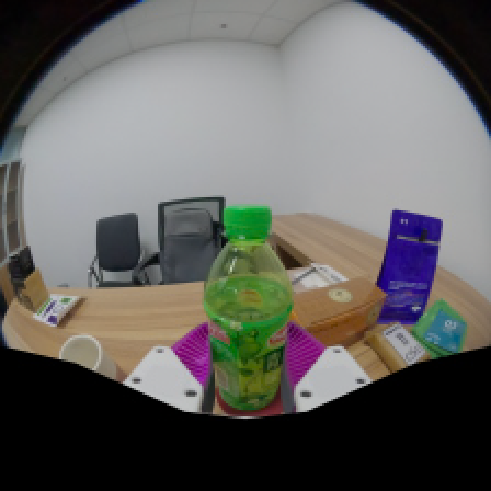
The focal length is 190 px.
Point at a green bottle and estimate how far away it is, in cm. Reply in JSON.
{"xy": [248, 329], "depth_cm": 8.6}
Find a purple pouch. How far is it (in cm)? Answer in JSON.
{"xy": [408, 253], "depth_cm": 22.0}
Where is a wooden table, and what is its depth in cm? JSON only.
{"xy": [351, 237], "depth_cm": 72.7}
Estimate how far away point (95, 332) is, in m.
0.235
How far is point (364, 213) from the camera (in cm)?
82.3
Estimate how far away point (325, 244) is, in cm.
65.8
